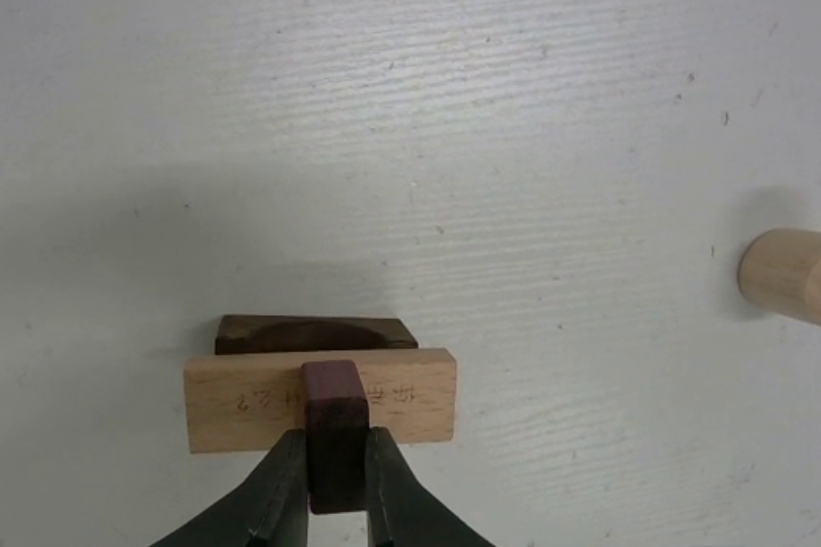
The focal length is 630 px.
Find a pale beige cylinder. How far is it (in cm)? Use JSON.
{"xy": [796, 273], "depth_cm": 20.1}
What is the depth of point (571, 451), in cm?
23.9
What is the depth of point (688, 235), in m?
0.218
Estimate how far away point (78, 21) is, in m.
0.175
